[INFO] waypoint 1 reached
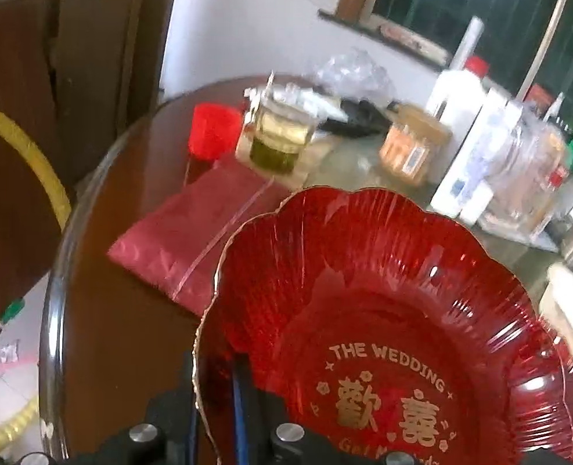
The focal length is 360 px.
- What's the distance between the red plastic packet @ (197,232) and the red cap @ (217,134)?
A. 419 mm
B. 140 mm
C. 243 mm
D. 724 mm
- B
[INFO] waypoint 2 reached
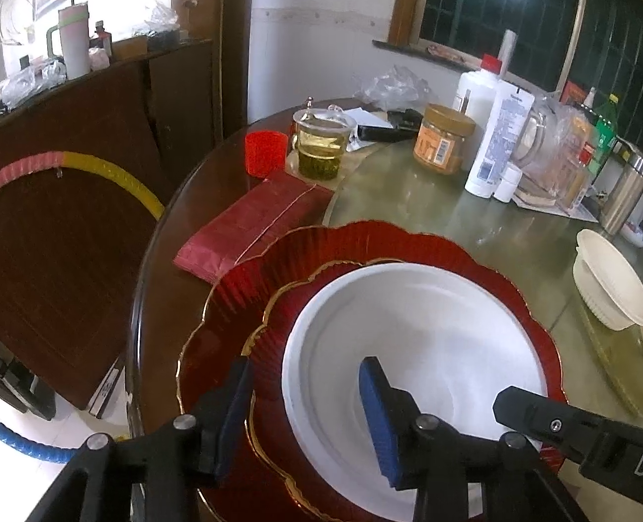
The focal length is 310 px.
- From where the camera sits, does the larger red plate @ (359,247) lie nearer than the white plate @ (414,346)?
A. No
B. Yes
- A
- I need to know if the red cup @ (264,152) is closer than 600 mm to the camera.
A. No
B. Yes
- B
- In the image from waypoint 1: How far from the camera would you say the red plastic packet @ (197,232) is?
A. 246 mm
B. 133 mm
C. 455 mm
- A
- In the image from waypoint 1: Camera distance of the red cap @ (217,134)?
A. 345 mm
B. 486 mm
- A
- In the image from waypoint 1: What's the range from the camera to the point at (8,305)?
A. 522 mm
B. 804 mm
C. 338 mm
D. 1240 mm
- B
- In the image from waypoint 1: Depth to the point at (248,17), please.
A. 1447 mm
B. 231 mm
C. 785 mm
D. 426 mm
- A
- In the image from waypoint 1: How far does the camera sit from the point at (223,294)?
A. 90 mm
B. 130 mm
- B
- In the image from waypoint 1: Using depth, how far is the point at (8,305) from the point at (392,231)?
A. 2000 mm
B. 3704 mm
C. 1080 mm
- C
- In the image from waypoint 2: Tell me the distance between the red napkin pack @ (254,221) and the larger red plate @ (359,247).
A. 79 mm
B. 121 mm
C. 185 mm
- B
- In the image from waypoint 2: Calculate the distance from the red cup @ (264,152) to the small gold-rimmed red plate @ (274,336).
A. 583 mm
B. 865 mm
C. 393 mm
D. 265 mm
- D
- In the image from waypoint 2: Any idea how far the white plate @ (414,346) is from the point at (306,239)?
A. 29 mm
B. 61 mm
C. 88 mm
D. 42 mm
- C
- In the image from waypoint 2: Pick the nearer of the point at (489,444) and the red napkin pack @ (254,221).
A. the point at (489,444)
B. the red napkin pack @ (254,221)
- A
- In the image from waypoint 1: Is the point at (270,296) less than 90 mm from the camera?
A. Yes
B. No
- B
